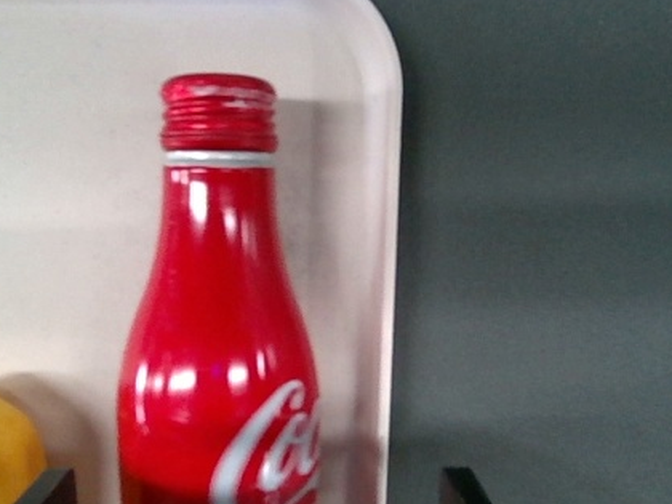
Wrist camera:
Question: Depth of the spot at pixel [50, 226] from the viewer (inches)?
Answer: It's roughly 7.1in from the lens.

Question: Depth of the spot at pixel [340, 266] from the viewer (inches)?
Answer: It's roughly 7.3in from the lens.

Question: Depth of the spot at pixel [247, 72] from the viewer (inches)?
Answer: It's roughly 7.0in from the lens.

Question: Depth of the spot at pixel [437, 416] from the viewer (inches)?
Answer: It's roughly 7.6in from the lens.

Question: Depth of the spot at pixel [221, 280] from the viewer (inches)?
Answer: It's roughly 5.4in from the lens.

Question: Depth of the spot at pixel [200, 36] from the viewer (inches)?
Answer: It's roughly 7.0in from the lens.

